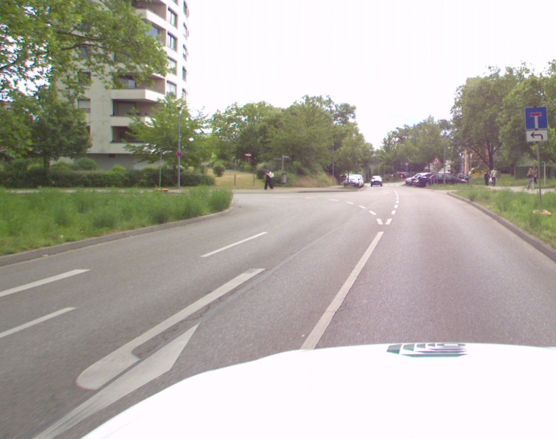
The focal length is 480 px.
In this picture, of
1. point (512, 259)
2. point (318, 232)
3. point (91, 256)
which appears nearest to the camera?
point (512, 259)

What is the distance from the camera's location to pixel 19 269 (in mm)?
9037

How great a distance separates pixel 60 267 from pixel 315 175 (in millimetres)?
44699

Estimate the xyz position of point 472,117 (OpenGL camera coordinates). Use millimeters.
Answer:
(28850, 14834, -67001)

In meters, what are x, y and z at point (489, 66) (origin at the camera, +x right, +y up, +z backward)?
(30.31, 21.82, -63.38)

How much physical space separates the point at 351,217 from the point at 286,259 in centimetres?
713

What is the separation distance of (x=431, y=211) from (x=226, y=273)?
10170mm

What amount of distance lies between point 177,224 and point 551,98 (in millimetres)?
44396

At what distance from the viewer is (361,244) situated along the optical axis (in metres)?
9.44

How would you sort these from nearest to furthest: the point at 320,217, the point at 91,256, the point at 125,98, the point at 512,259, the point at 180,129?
the point at 512,259 < the point at 91,256 < the point at 320,217 < the point at 180,129 < the point at 125,98

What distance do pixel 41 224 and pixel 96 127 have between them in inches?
1821

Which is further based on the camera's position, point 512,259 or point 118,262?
point 118,262

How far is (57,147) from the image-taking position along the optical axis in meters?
38.3

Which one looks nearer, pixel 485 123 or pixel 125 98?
pixel 125 98

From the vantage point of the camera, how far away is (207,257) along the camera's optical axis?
8976mm

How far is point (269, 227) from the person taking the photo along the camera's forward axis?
13.1m

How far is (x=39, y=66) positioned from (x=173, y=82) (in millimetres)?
41408

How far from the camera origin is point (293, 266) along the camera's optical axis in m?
7.84

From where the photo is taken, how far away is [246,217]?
52.2 ft

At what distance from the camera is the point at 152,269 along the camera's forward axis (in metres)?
8.28

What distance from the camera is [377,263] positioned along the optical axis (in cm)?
762

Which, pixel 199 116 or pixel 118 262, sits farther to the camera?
pixel 199 116

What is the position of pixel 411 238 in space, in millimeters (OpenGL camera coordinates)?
(2810, -446, -9983)
